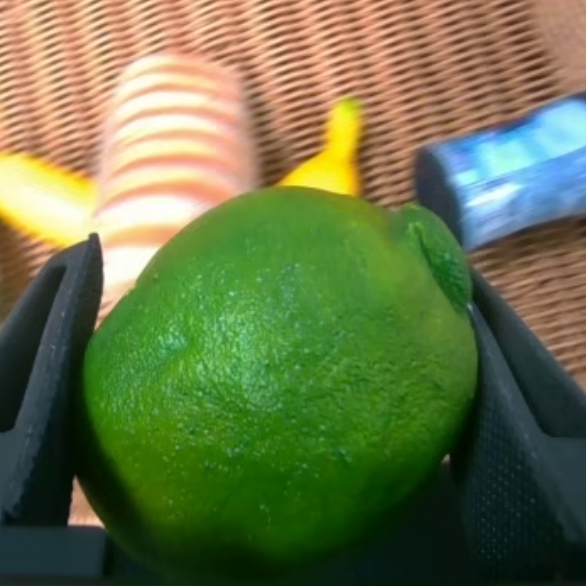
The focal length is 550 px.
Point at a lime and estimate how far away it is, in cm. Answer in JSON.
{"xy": [274, 384], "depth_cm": 8.1}
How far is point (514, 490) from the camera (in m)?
0.081
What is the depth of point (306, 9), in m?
0.284
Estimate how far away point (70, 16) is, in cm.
30.0
